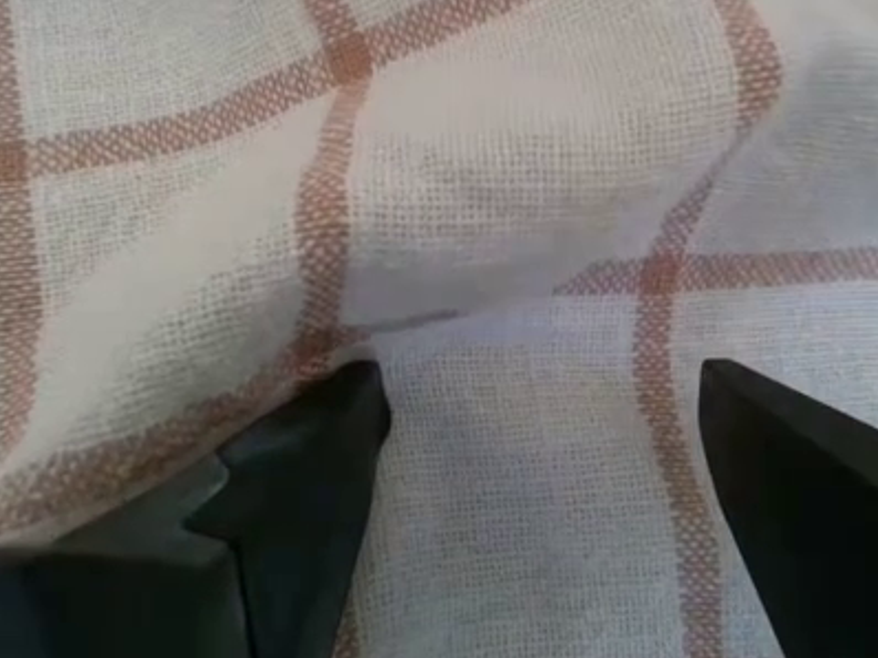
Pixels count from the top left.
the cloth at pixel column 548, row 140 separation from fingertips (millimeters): 41
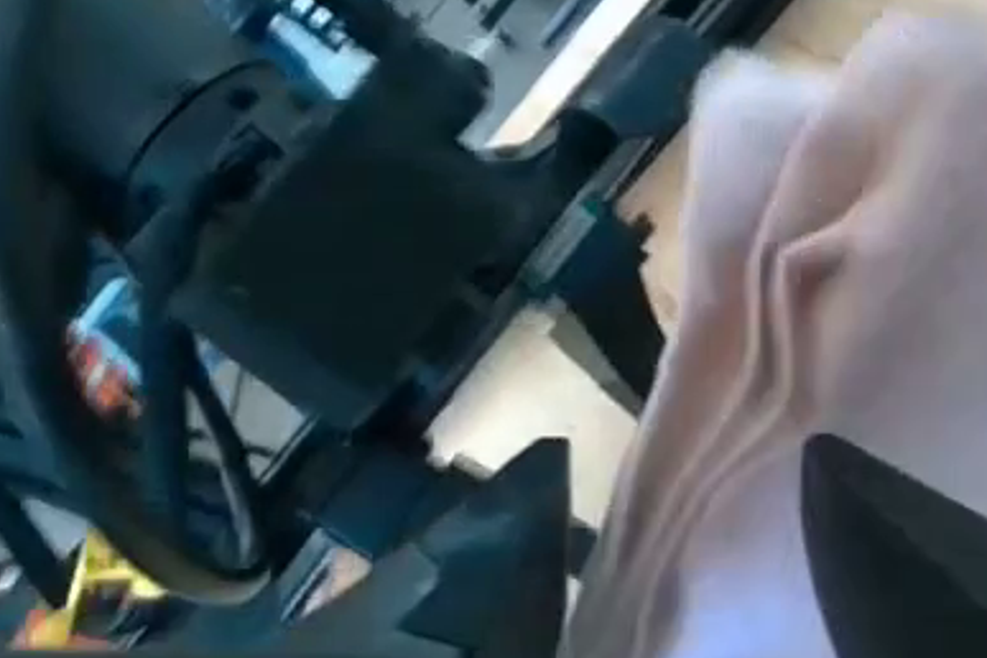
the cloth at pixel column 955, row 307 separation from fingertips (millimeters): 94
